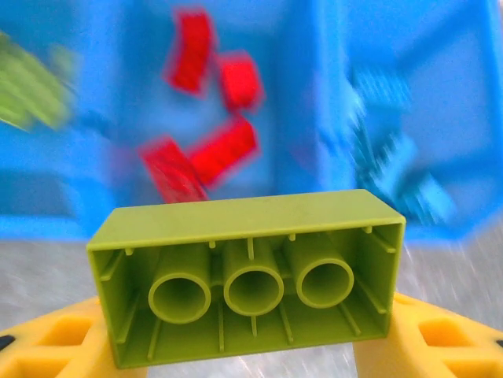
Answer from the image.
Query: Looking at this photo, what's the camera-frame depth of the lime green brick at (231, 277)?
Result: 0.065 m
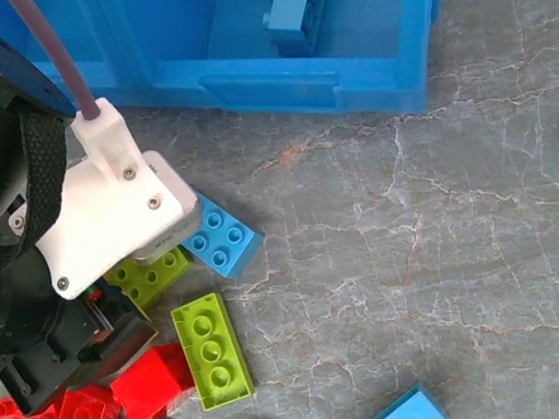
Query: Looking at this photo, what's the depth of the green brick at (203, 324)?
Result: 0.303 m
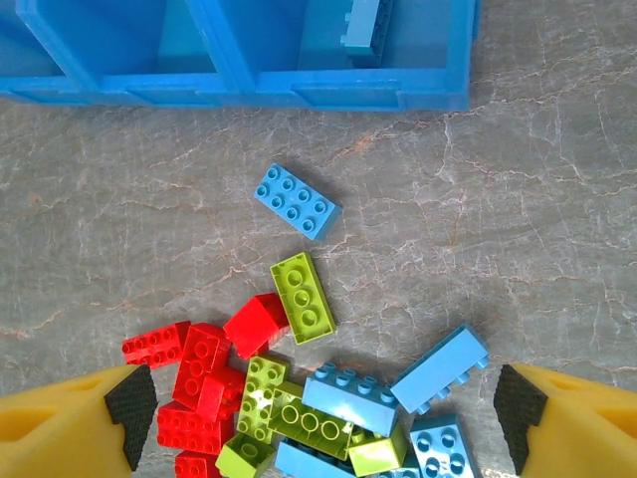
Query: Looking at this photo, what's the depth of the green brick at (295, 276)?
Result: 0.304 m
